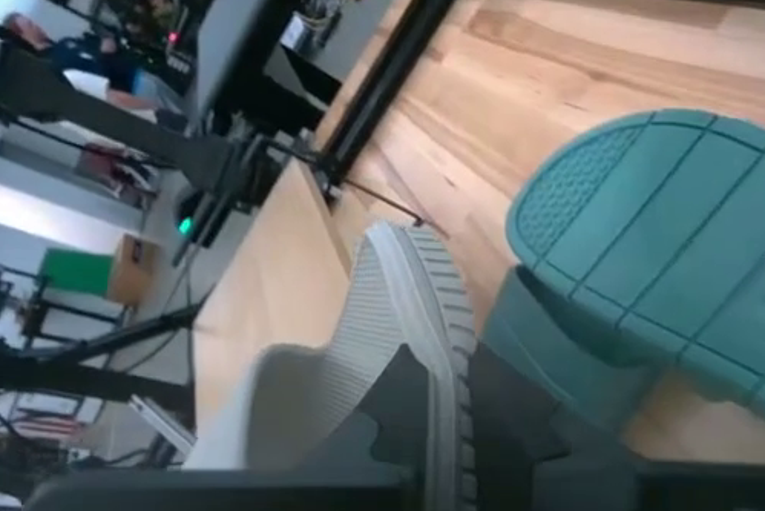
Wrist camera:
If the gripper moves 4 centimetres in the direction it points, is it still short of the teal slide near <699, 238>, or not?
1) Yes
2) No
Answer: 1
